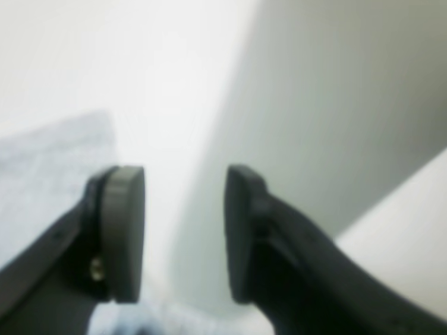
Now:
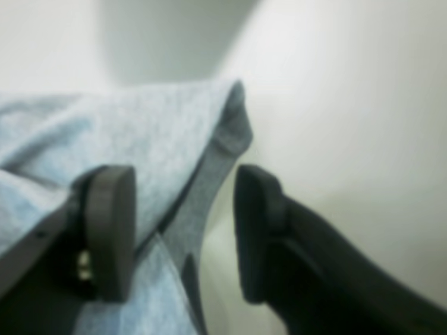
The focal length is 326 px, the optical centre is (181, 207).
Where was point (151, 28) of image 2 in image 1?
[215, 248]
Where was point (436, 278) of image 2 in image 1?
out of view
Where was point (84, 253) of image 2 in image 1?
on the gripper
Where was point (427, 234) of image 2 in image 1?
out of view
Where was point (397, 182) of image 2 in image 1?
out of view
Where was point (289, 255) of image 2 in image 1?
on the gripper
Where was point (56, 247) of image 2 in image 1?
on the gripper
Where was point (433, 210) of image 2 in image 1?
out of view
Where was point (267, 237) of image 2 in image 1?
on the gripper
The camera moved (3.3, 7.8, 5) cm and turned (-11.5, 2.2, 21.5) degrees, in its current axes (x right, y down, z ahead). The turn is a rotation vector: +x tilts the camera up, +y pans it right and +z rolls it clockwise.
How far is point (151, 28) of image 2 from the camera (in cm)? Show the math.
Match in image 1: (215, 248)
Lens distortion: small
With the camera's turn undone = (215, 248) rotated by (11.5, -2.2, -21.5) degrees = (203, 171)
Shift in y = 171 − 28 = 143 px
Pixels from centre = 171 − 207 = -36 px
Depth = (focal length × move down − pixels from centre × move ahead) / shift = (326 × 7.8 − (-36) × 5) / 143 = (2542.8 − (-180)) / 143 = 2722.8 / 143 = 19.0 cm
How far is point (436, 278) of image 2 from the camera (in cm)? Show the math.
Match in image 1: out of view, so can't triangulate
Estimated depth ≈ 17.9 cm
